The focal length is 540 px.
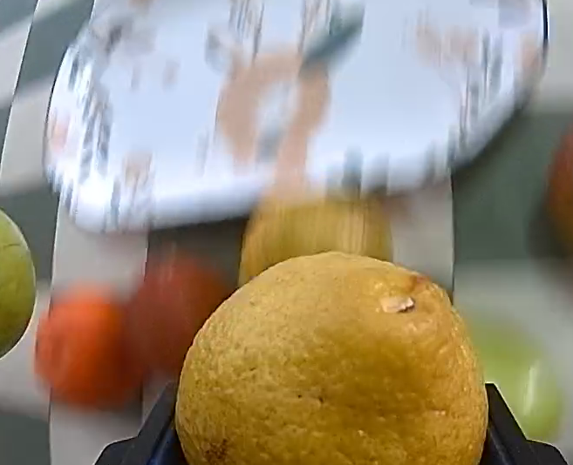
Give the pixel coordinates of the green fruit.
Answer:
(2, 311)

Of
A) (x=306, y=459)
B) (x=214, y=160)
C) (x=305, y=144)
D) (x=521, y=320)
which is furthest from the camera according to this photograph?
(x=214, y=160)

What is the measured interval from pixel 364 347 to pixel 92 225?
26.1 cm

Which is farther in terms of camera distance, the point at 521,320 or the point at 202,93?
the point at 202,93

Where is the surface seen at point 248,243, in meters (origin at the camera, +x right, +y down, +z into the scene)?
(-0.014, 0.004, 0.194)

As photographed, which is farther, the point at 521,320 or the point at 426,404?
the point at 521,320

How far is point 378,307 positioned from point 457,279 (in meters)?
0.140

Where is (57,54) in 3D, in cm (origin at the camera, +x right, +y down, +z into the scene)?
(-17.1, -13.3, 36.0)

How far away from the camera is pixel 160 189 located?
10.36 inches

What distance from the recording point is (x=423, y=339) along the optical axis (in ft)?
0.257

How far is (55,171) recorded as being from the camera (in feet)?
0.946

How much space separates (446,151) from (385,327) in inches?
5.14

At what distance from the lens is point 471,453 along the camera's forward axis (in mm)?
83

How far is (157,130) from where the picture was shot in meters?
0.285

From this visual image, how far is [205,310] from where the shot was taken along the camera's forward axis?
8.48 inches

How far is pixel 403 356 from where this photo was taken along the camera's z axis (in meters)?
0.077

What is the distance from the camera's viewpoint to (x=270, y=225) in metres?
0.189
